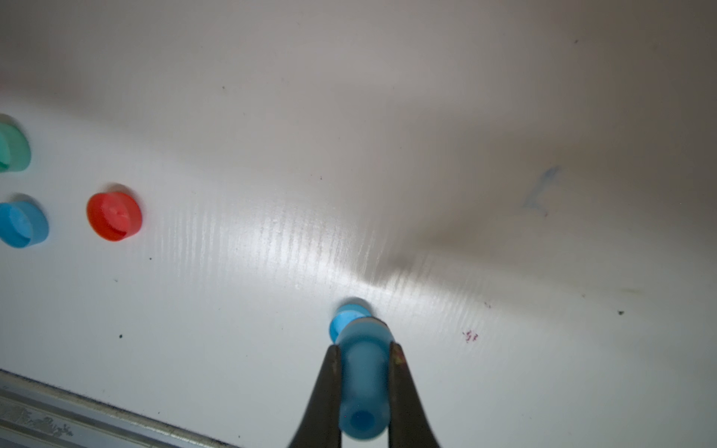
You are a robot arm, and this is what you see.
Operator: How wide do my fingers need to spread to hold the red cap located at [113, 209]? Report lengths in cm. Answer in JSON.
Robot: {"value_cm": 3.0}
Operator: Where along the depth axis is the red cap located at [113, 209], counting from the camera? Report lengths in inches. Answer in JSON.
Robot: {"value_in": 5.7}
